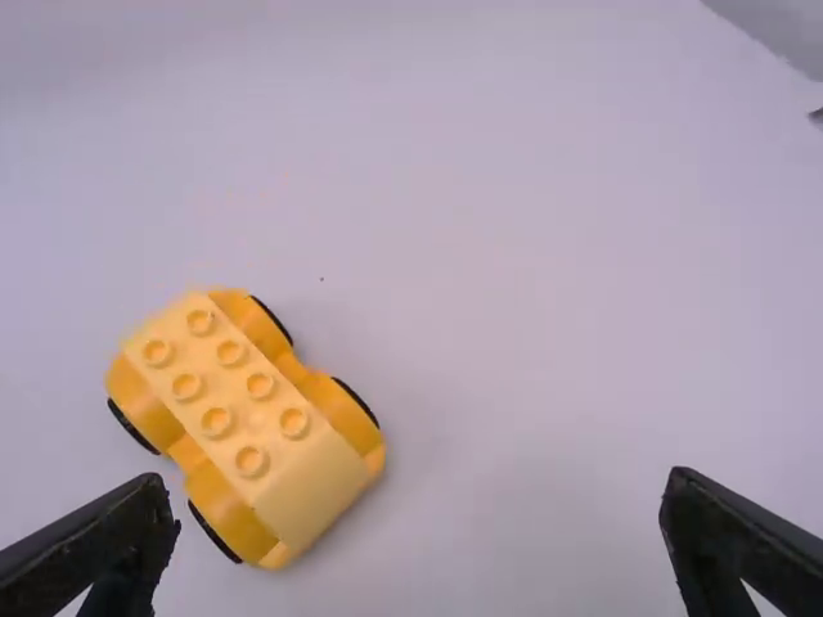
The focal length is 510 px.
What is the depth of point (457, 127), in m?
0.272
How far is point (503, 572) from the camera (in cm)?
16.7
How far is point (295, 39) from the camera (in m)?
0.308
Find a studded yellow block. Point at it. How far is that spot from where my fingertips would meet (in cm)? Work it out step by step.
Where the fingertips would meet: pixel (416, 499), depth: about 9.5 cm
Studded yellow block: pixel (275, 446), depth: about 14.7 cm
Ahead = object depth - fingertip depth = 14.7 - 9.5 = 5.2 cm
Right of the fingertips: about -4.1 cm
Down from the fingertips: about 0.4 cm
Distance = sqrt(ahead^2 + right^2 + down^2) = sqrt(5.2^2 + (-4.1)^2 + 0.4^2) = 6.6 cm
